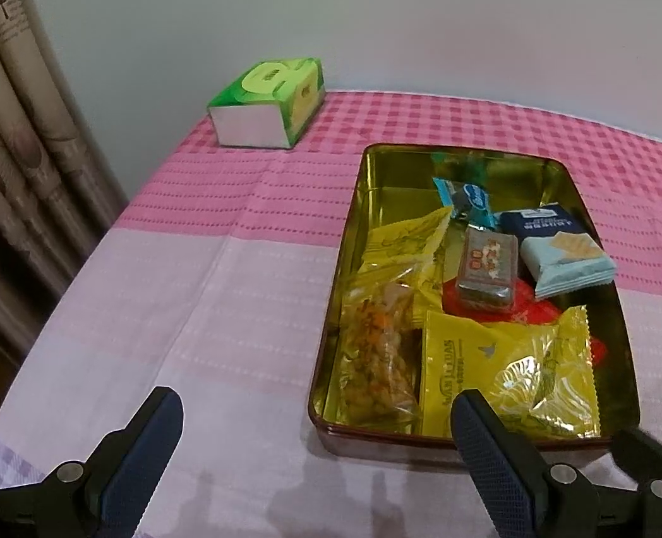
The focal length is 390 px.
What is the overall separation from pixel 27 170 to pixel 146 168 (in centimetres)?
25.8

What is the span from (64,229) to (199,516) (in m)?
0.737

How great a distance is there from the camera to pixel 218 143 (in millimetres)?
443

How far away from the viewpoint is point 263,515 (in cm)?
18.0

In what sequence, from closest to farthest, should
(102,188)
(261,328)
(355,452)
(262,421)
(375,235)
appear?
(355,452), (262,421), (261,328), (375,235), (102,188)

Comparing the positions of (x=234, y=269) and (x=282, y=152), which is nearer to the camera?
(x=234, y=269)

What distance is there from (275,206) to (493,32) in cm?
35.4

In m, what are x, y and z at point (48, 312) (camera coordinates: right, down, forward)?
(-0.603, 0.089, 0.669)

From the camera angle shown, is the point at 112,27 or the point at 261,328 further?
the point at 112,27

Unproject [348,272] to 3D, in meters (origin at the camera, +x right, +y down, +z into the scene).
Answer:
(0.011, 0.002, 0.240)

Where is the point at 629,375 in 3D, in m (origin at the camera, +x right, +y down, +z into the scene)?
(0.165, 0.056, 0.160)

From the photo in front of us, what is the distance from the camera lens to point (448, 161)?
1.020 feet

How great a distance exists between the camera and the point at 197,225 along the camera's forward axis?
1.139ft

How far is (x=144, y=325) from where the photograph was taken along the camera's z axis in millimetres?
275

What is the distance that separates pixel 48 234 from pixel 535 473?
0.850 metres

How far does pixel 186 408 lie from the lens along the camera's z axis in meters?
0.228

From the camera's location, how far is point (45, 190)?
607 mm

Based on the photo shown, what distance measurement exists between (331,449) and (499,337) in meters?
0.107

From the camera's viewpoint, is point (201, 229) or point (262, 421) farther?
point (201, 229)

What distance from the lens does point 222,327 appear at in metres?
0.268

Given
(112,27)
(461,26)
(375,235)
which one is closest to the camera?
(375,235)

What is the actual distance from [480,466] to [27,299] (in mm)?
833

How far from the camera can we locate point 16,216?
1.805ft
